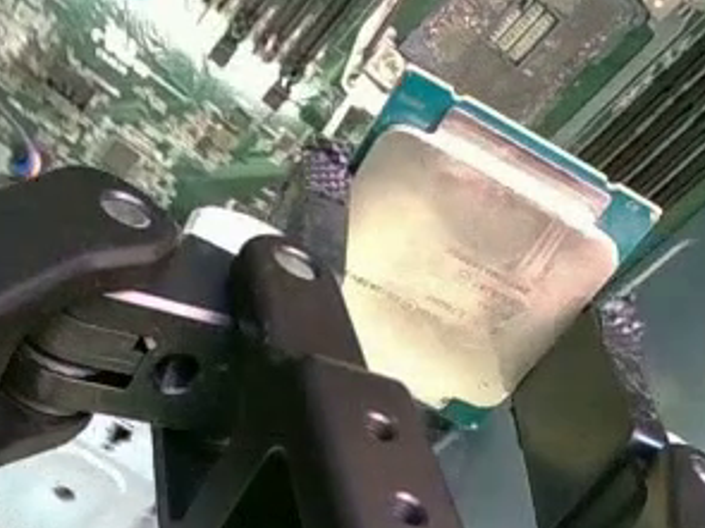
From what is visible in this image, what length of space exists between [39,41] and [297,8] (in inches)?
3.34

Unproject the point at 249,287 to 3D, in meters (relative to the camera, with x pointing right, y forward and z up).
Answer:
(-0.011, 0.106, -0.003)

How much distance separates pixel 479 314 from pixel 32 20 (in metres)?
0.22

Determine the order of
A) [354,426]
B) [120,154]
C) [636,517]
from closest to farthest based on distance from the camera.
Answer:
[354,426], [636,517], [120,154]

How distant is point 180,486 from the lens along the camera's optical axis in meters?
0.10

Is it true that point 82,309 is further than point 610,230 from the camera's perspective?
No

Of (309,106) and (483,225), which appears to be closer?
(483,225)

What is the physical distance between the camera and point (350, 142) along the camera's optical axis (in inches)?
12.73

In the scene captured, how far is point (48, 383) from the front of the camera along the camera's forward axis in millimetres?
100

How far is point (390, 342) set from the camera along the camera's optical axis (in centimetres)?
15.5

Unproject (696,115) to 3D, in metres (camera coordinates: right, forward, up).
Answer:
(0.111, 0.309, 0.048)

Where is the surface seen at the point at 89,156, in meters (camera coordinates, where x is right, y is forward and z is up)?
(-0.090, 0.332, 0.036)

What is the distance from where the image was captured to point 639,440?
0.12 m

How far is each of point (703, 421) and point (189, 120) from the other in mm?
189

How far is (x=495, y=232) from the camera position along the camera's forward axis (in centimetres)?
14.3

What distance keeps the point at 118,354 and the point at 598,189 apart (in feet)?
0.26

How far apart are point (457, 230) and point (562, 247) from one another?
16 mm

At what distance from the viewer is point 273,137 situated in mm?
324

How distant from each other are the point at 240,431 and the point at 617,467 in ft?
0.18

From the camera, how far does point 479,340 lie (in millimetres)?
154

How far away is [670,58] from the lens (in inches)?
11.91

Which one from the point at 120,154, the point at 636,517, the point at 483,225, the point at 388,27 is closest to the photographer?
the point at 636,517

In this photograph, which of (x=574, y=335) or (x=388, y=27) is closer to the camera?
(x=574, y=335)
